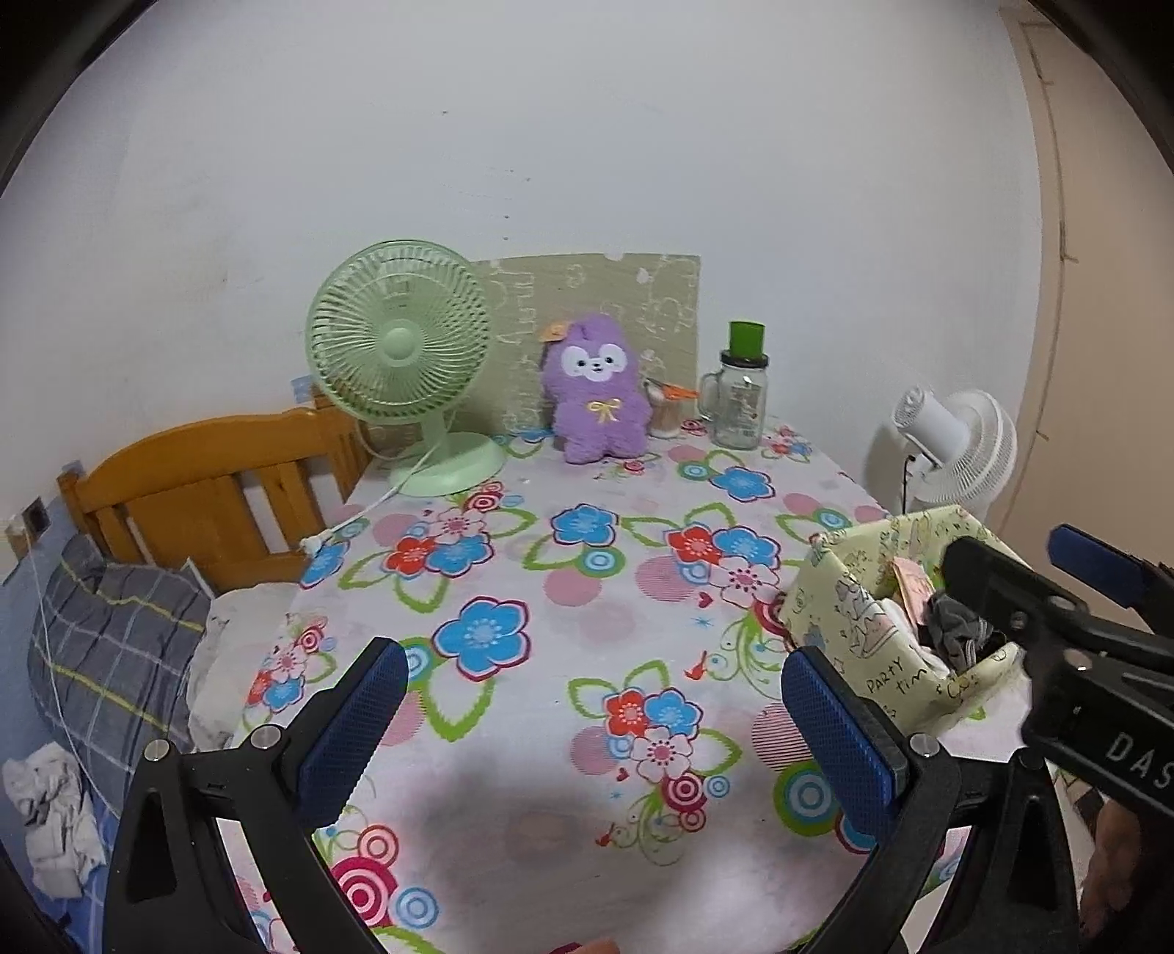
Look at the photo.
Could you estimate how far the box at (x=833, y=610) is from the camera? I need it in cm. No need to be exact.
Roughly 27 cm.

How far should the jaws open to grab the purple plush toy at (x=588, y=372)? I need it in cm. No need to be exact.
Roughly 12 cm.

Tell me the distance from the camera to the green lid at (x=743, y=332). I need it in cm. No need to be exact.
Roughly 56 cm.

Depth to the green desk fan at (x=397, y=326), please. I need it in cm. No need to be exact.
Roughly 40 cm.

